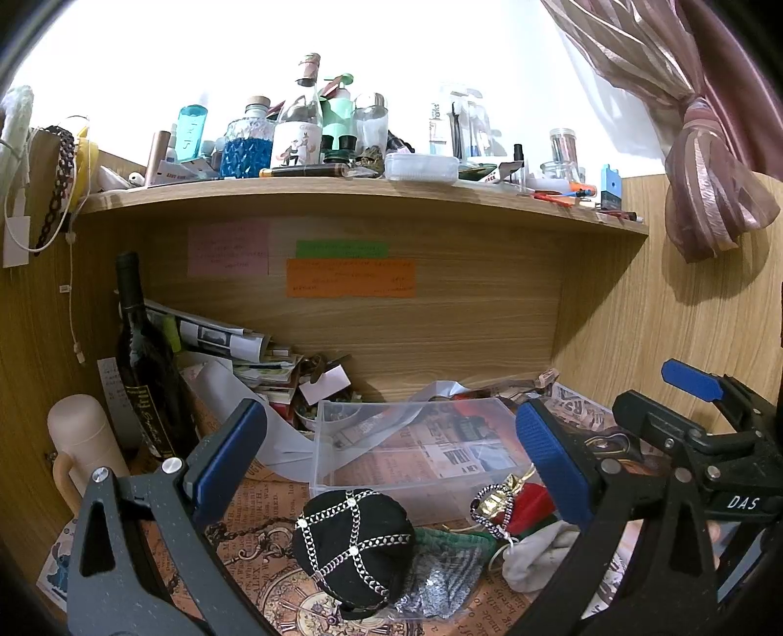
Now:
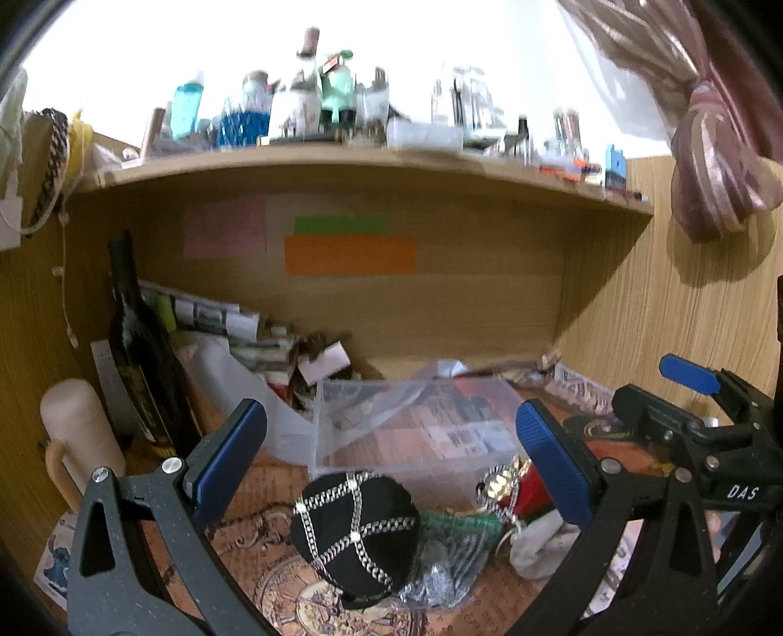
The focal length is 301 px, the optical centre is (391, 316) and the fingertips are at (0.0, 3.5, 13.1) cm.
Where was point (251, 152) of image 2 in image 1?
[254, 181]
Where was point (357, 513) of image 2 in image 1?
[355, 529]
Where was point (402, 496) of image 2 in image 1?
[398, 513]
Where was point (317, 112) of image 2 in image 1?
[318, 141]
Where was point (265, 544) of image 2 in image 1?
[267, 557]
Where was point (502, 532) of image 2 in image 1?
[495, 547]
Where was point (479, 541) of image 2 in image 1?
[473, 556]
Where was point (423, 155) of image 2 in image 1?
[419, 186]
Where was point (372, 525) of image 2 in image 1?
[369, 540]
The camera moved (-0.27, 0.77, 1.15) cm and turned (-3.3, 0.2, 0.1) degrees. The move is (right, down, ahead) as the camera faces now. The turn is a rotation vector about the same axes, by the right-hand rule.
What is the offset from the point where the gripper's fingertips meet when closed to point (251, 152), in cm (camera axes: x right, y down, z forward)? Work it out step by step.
Match in image 1: (254, 181)
Lens distortion: too large to triangulate
Depth ≈ 20.2 cm
Right of the camera ≈ -11.5 cm
Down from the camera ≈ -13.5 cm
Offset = (right, down, depth) − fingertips = (-11.5, -13.5, 20.2) − (0.0, 3.5, 13.1) = (-11.5, -17.0, 7.1) cm
Would closing now pinch that exact spot? no
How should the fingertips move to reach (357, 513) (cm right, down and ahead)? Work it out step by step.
Match in image 1: (355, 529)
Lens distortion: too large to triangulate
Depth ≈ 16.7 cm
Right of the camera ≈ -2.2 cm
Down from the camera ≈ 13.1 cm
Offset = (right, down, depth) − fingertips = (-2.2, 13.1, 16.7) − (0.0, 3.5, 13.1) = (-2.2, 9.6, 3.6) cm
Would closing now pinch that exact spot? no
